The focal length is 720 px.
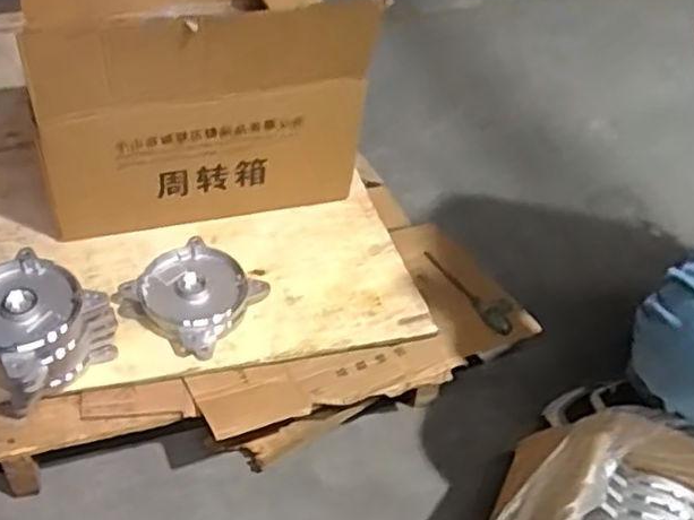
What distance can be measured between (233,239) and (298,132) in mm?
177

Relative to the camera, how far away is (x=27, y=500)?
79.8 cm

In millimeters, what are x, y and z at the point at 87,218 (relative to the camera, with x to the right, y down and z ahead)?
(-356, -59, 951)

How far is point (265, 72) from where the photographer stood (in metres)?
0.879

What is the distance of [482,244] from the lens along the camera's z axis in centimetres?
124.6

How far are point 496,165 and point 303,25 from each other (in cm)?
63.1

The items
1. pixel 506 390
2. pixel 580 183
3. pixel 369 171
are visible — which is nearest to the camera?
pixel 506 390

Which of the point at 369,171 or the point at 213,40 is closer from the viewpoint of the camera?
the point at 213,40

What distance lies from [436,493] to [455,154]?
69.7 centimetres

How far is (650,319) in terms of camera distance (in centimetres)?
71.6

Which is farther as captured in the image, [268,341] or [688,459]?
[268,341]

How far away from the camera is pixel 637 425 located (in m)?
0.746

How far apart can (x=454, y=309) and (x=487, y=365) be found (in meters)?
0.122

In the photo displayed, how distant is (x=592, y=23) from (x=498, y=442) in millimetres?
1249

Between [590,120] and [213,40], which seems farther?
[590,120]

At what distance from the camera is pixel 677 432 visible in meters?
0.737

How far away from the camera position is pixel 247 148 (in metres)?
0.958

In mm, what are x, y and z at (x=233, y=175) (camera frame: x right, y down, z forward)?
(-157, -115, 981)

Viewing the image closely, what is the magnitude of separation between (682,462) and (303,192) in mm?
546

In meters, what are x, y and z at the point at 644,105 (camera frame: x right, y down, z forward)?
(0.507, -0.270, 1.443)

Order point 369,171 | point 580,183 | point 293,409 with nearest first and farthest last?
point 293,409, point 369,171, point 580,183

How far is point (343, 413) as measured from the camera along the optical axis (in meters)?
0.890

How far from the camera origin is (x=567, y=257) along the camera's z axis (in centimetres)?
120.8
